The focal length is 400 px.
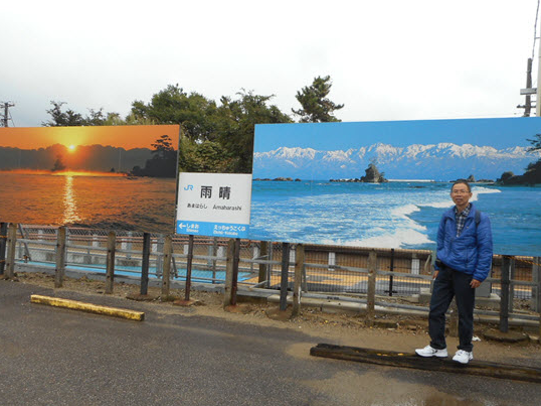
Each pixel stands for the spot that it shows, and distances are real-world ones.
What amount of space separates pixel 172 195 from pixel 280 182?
219 centimetres

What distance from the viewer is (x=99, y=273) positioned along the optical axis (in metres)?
9.71

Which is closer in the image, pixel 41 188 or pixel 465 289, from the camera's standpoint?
pixel 465 289

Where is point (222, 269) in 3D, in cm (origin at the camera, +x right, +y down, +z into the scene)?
(-118, 165, 998)

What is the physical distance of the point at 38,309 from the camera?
7.06 m

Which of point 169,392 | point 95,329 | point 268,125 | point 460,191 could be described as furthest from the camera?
point 268,125

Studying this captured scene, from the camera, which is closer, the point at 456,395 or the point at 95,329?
the point at 456,395

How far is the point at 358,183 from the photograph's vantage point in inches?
262

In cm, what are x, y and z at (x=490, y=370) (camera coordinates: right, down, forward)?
(248, 189, 448)

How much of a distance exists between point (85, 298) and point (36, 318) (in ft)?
5.04

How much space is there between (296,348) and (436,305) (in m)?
1.92

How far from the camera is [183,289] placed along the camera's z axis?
8.86 meters

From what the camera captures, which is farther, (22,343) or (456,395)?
(22,343)

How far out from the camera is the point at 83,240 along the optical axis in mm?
13474

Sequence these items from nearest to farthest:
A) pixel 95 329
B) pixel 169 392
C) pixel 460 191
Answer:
pixel 169 392, pixel 460 191, pixel 95 329

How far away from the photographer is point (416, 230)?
631cm

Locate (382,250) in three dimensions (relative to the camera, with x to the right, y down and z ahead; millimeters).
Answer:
(4178, 1760, 14892)

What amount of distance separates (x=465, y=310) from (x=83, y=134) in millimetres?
8048

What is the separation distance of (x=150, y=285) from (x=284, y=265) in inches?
143

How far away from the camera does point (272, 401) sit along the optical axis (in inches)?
151

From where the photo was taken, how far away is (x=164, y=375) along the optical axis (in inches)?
174

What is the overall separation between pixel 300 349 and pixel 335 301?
2.11 metres

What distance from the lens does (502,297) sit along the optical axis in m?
6.00
